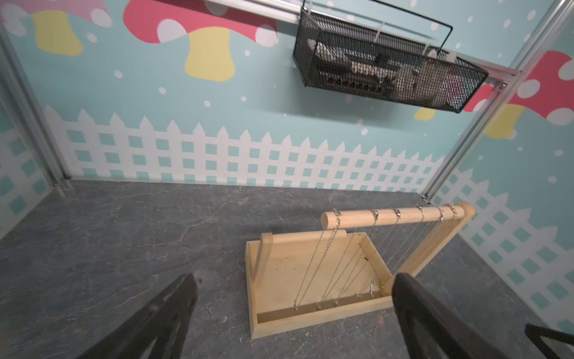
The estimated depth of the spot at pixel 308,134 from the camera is 594 millimeters.
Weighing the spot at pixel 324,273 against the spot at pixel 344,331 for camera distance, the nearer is the spot at pixel 344,331.
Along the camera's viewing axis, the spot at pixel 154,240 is 414 millimeters out.
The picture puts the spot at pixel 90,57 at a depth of 403 millimeters.
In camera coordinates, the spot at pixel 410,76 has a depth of 374 millimeters.
